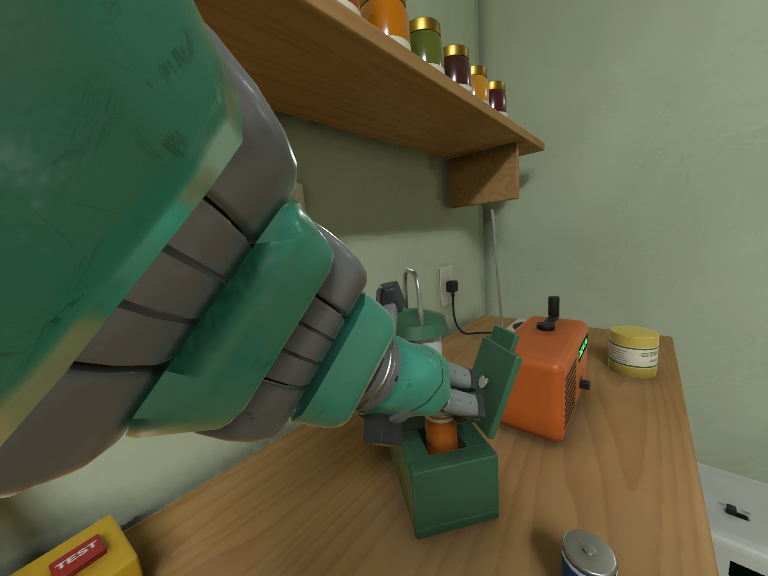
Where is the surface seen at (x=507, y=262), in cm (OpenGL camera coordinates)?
(42.2, 8.7, -100.6)

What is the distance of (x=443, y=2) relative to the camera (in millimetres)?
778

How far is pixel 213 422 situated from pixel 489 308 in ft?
3.56

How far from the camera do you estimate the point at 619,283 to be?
817mm

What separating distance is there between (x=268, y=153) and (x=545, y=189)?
1.01 meters

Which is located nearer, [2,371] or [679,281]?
[2,371]

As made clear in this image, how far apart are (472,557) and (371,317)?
280 mm

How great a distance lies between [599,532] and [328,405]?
0.33 m

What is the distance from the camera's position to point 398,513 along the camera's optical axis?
319 mm

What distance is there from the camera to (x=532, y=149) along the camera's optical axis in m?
0.78

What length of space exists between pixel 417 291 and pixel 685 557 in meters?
0.33

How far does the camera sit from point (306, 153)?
494 mm

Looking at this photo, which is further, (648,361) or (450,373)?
(648,361)

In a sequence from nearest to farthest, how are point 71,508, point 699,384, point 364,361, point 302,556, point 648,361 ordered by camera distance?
point 364,361 < point 302,556 < point 71,508 < point 648,361 < point 699,384

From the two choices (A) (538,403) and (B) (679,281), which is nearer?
(A) (538,403)

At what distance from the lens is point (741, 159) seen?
639 millimetres

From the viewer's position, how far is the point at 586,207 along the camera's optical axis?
2.737 ft

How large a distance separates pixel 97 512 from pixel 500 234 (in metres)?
1.07

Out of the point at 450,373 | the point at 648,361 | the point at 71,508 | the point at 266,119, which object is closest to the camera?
the point at 266,119

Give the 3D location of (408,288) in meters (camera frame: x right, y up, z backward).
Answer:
(0.061, -0.001, -0.727)

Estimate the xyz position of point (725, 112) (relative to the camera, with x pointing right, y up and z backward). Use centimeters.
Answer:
(74.5, 38.3, -64.2)

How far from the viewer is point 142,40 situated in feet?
0.11

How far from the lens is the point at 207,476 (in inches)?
15.91
